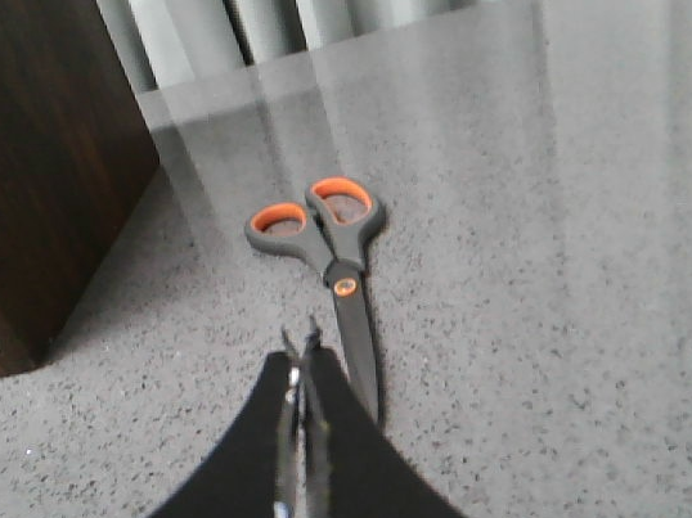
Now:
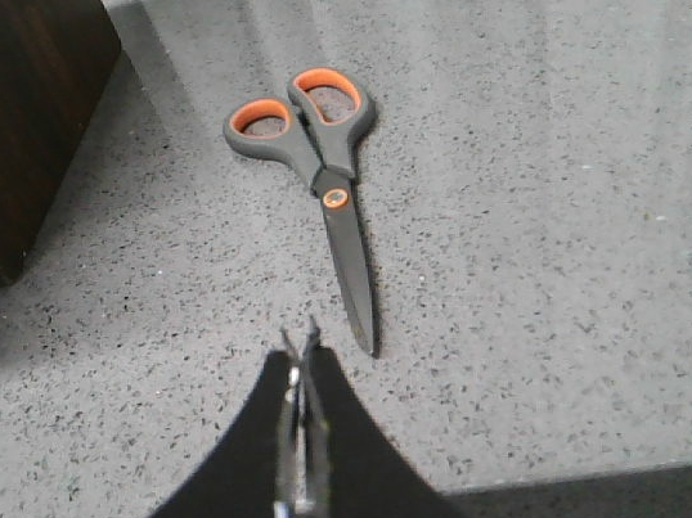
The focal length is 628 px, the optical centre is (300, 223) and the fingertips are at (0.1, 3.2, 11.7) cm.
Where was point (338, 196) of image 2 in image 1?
[348, 285]
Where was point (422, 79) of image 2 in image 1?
[429, 188]
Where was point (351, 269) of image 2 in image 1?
[358, 349]
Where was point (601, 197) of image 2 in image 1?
[594, 288]
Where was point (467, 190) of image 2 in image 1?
[469, 282]
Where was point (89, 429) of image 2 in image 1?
[101, 497]
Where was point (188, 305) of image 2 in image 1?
[202, 383]
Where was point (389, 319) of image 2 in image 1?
[393, 396]
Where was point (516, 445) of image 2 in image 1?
[514, 512]
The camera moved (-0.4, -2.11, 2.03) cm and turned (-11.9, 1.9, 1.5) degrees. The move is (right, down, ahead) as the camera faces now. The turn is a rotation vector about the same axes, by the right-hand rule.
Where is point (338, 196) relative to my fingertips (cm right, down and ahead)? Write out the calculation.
In image 1: (348, 285)
Lens distortion: small
Corrected for the turn = (348, 285) rotated by (11.9, -1.9, -1.5) degrees = (327, 153)
Parallax in y = 153 − 196 = -43 px
Pixels from centre = 153 − 223 = -70 px
Depth = (focal length × move down − pixels from centre × move ahead) / parallax = (628 × (-2.11) − (-70) × 2.03) / (-43) = (-1325.08 − (-142.1)) / (-43) = -1182.98 / (-43) = 27.5 cm
Right of the camera = (x − centre x) × depth / focal length = (338 − 300) × 27.5 / 628 = 1.7 cm
Down from the camera = (y − centre y) × depth / focal length = (196 − 223) × 27.5 / 628 = -1.2 cm
From the fingertips = (right, down, depth) − fingertips = (1.7, -1.2, 27.5) − (0.1, 3.2, 11.7) = (1.6, -4.4, 15.8) cm
Is that point where the fingertips would close? no
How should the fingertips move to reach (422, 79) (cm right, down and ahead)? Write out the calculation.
In image 1: (429, 188)
Lens distortion: small
Corrected for the turn = (429, 188) rotated by (11.9, -1.9, -1.5) degrees = (409, 51)
Parallax in y = 51 − 79 = -28 px
Pixels from centre = 51 − 223 = -172 px
Depth = (focal length × move down − pixels from centre × move ahead) / parallax = (628 × (-2.11) − (-172) × 2.03) / (-28) = (-1325.08 − (-349.16)) / (-28) = -975.92 / (-28) = 34.9 cm
Right of the camera = (x − centre x) × depth / focal length = (422 − 300) × 34.9 / 628 = 6.8 cm
Down from the camera = (y − centre y) × depth / focal length = (79 − 223) × 34.9 / 628 = -8.0 cm
From the fingertips = (right, down, depth) − fingertips = (6.8, -8.0, 34.9) − (0.1, 3.2, 11.7) = (6.7, -11.2, 23.2) cm
Is that point where the fingertips would close? no
